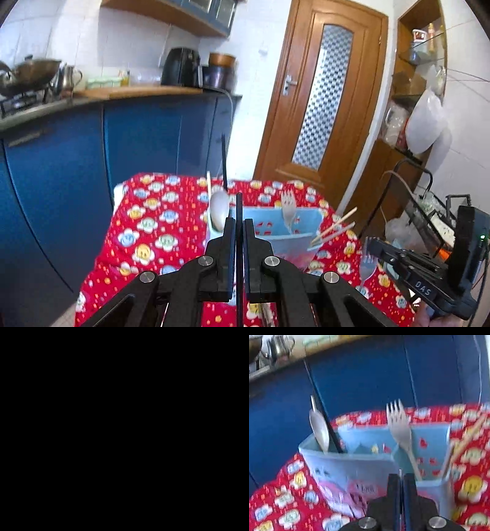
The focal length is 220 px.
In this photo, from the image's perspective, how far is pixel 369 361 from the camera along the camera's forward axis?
90.5 cm

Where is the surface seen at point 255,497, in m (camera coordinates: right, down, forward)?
(-0.241, 0.133, 0.399)

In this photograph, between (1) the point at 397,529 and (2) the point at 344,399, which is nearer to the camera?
(1) the point at 397,529

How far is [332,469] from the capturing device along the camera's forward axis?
10.35 inches

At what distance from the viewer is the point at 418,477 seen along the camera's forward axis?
0.273 m

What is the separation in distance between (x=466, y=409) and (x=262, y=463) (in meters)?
0.740

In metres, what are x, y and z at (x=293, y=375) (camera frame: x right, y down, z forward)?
(-0.287, -0.207, 0.763)

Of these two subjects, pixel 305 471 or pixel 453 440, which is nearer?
pixel 453 440

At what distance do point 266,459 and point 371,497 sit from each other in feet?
2.200

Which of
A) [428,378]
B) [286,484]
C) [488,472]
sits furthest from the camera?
[428,378]

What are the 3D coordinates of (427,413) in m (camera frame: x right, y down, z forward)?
(0.140, -0.047, 0.514)

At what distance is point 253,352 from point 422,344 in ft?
2.685

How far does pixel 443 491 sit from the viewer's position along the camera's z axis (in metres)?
0.219

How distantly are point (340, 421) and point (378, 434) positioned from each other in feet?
1.137

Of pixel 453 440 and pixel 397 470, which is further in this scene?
pixel 453 440

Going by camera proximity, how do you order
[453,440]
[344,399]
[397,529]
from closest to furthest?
1. [397,529]
2. [453,440]
3. [344,399]

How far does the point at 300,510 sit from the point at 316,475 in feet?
0.300

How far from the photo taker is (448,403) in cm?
124.6

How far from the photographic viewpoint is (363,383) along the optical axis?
92.0 centimetres

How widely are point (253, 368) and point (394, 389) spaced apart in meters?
0.688

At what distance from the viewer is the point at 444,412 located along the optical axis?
0.491 m

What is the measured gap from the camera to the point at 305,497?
389 mm

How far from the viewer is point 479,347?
4.218 feet
